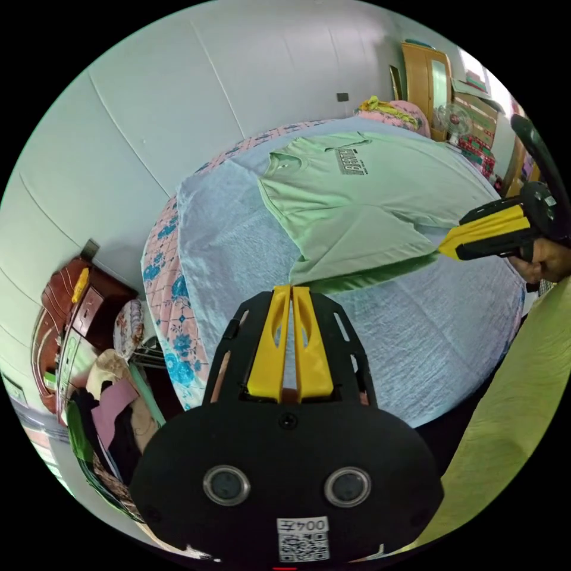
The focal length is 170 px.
1. The point at x=311, y=150 or the point at x=178, y=159: which one is farther away from the camera? Reply in plain English.
Measured from the camera, the farther of the point at x=311, y=150 and the point at x=178, y=159 is the point at x=178, y=159.
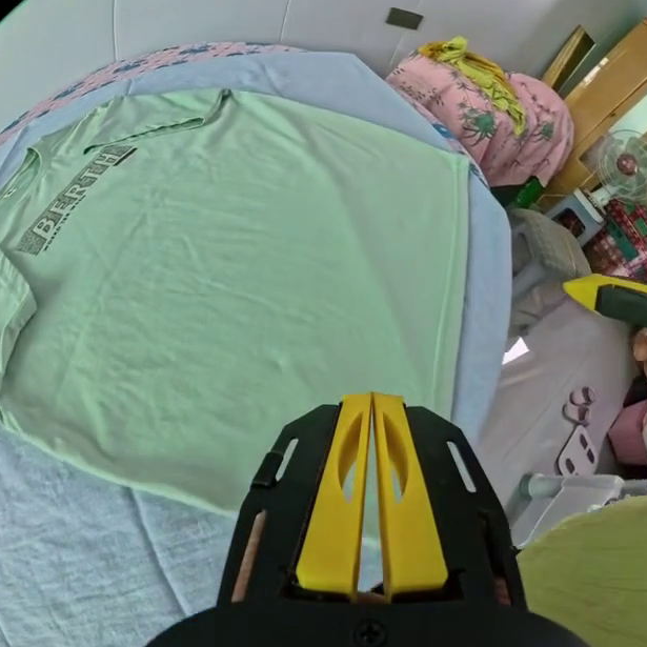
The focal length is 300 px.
2. The point at x=569, y=241 or the point at x=231, y=172: which one is farther away from the camera? Reply in plain English.
Measured from the camera, the farther of the point at x=569, y=241 and the point at x=231, y=172 is the point at x=569, y=241.
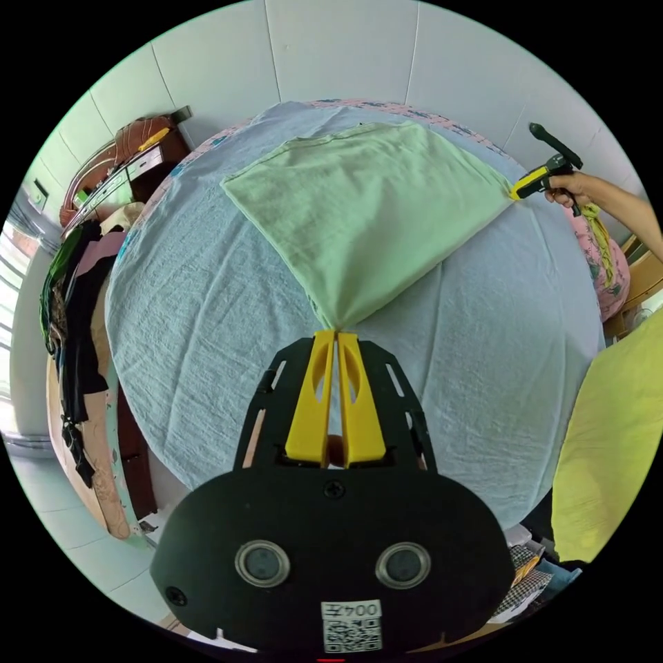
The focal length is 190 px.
3. The point at x=434, y=206 or the point at x=349, y=297: which one is farther away from the camera? Reply in plain English.
Measured from the camera, the farther of the point at x=434, y=206 and the point at x=349, y=297 is the point at x=434, y=206.
